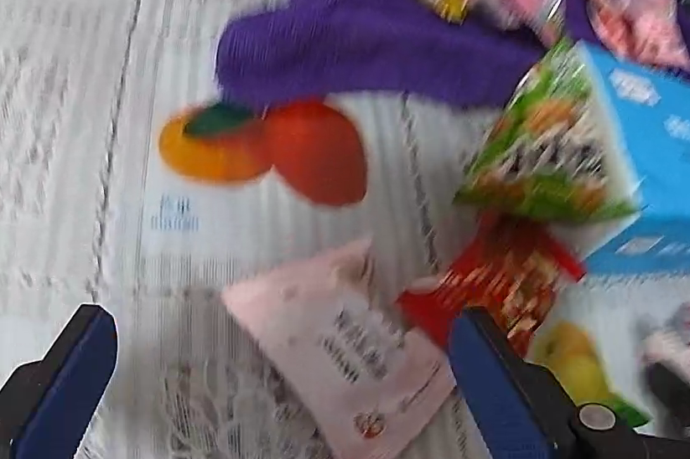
The white-pink snack packet seen at (369, 379) — how wide is it in reality? Around 39 millimeters
What's the range from the camera to the white-pink snack packet seen at (369, 379)? Around 148 millimeters
distance from the white-pink snack packet seen at (369, 379) to the purple cloth seen at (350, 31)? Around 130 millimeters
